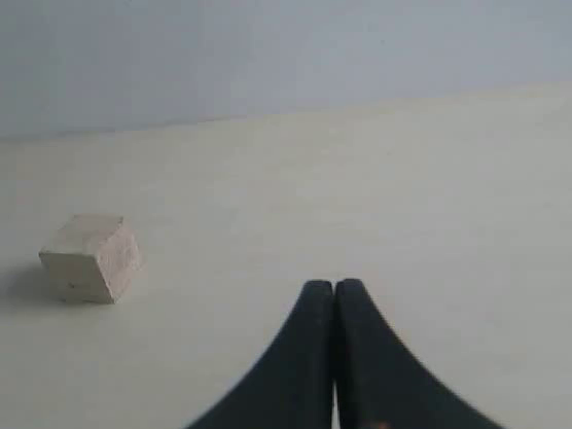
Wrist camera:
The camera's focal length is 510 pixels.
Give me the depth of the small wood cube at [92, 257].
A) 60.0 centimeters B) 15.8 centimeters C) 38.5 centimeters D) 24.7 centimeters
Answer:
C) 38.5 centimeters
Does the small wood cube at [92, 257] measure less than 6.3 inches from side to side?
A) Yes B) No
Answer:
A) Yes
